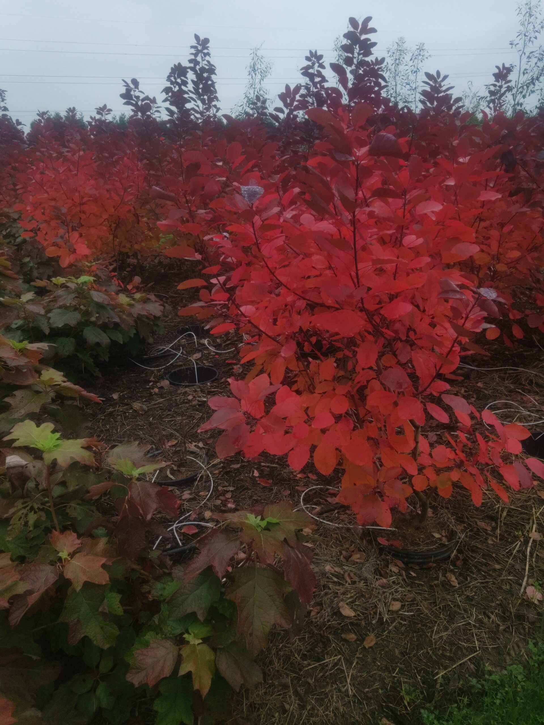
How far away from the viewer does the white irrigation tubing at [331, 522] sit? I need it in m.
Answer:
2.30 m
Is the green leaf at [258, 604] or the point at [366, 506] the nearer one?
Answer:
the green leaf at [258, 604]
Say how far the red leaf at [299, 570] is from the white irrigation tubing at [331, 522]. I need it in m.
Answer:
0.97 m
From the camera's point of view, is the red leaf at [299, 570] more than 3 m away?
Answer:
no
